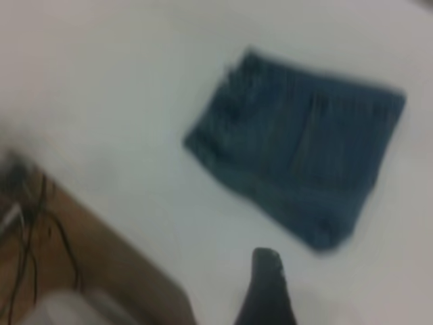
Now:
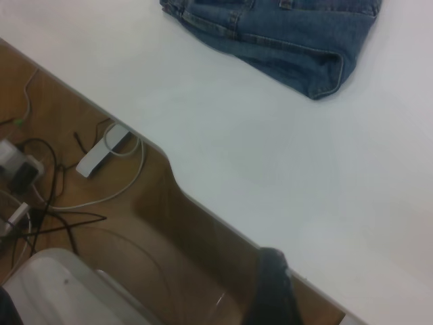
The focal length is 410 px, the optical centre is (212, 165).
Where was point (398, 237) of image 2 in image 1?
out of view
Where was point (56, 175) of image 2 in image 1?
hidden
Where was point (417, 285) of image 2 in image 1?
out of view
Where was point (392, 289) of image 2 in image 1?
out of view
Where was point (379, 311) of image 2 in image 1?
out of view
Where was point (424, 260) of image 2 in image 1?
out of view
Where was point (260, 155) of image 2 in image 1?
hidden
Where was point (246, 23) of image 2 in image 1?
[261, 185]
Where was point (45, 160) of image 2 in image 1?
hidden
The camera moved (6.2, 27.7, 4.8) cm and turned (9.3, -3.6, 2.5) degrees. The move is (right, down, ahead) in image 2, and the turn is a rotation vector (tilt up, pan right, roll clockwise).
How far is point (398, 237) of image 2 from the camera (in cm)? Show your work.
Same point in image 1: out of view, so can't triangulate
Depth ≈ 38.4 cm
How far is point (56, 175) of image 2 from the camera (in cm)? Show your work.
Same point in image 1: hidden, so can't triangulate
Depth ≈ 122.5 cm
